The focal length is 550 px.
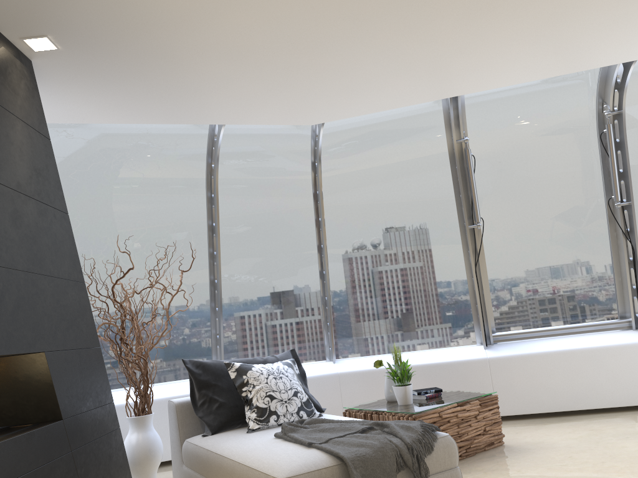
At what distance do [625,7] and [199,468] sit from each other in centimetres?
413

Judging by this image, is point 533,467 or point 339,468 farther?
point 533,467

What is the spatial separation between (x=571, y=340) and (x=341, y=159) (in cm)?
301

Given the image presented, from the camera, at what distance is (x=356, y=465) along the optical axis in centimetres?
281

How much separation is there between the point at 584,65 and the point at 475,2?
1575 millimetres

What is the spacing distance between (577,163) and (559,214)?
54cm

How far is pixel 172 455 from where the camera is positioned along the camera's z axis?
4355mm

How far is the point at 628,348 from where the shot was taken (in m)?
5.26

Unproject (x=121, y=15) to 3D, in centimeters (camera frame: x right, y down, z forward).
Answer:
(-107, -121, 300)

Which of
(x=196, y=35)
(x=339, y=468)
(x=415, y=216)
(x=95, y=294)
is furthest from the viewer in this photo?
(x=415, y=216)

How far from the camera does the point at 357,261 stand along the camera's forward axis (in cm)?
619

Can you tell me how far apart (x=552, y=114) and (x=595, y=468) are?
3385mm

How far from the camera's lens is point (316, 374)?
582cm

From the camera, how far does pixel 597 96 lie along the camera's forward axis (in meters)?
5.34

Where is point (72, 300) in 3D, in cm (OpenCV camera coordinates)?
(-157, 39, 352)

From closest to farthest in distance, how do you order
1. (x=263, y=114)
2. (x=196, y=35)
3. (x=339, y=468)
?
(x=339, y=468) < (x=196, y=35) < (x=263, y=114)

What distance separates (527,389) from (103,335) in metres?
4.24

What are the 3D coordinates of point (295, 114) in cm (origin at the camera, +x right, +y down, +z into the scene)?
(-20, -105, 464)

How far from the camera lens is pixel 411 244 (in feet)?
19.8

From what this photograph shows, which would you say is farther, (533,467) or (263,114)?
(263,114)

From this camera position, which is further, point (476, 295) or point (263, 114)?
point (476, 295)

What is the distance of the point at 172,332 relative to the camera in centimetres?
578

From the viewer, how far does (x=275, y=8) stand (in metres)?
3.10
